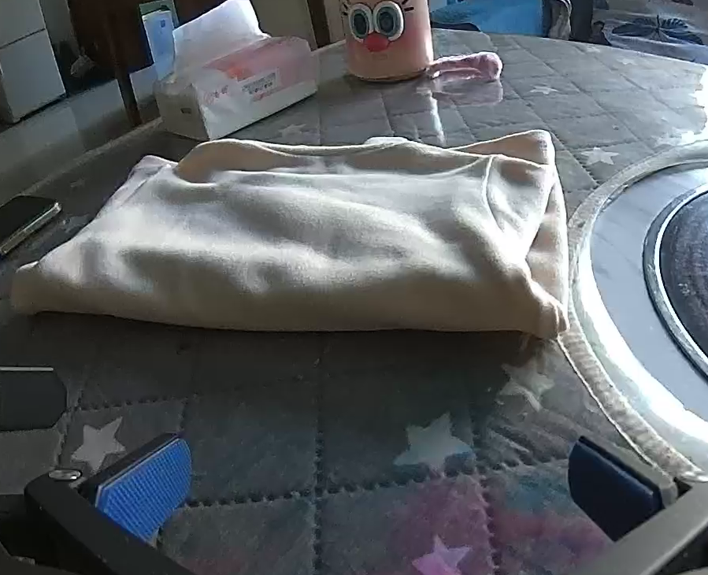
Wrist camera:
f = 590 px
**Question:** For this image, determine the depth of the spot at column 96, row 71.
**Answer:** 402.9 cm

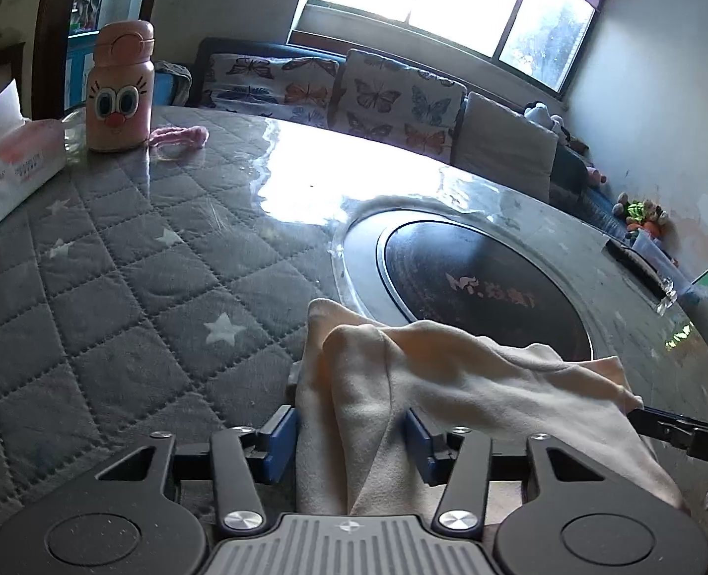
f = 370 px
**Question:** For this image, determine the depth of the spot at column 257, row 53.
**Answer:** 151.5 cm

